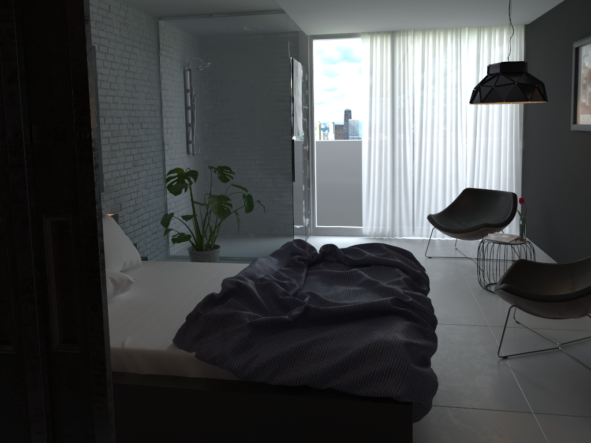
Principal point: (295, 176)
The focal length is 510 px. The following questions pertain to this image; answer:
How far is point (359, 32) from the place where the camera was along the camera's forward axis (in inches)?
235

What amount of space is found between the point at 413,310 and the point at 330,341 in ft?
1.89

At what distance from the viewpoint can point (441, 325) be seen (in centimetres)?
361

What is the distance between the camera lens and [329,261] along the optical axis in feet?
10.8

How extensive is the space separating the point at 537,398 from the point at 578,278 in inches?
41.4

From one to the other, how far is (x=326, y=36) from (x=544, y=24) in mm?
2399

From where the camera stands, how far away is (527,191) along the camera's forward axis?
5723mm

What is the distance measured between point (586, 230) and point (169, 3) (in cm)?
405

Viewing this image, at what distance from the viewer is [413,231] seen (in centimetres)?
622

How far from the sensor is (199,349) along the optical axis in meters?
2.27

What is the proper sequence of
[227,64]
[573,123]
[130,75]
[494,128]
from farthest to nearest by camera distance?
[494,128] > [227,64] > [130,75] > [573,123]

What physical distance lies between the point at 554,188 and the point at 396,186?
1.88 m

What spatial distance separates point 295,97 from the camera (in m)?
5.34

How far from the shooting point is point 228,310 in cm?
240

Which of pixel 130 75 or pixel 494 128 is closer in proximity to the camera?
pixel 130 75

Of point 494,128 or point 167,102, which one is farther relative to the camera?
point 494,128

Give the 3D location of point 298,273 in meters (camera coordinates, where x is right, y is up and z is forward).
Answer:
(0.02, -0.59, 3.11)

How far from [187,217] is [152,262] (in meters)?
1.36

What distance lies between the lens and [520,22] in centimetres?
554

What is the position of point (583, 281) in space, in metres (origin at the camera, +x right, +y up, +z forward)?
(1.87, -0.69, 3.31)

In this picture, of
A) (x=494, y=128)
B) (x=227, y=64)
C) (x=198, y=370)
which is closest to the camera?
(x=198, y=370)

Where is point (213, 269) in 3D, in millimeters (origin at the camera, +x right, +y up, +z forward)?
(-569, -652, 3550)
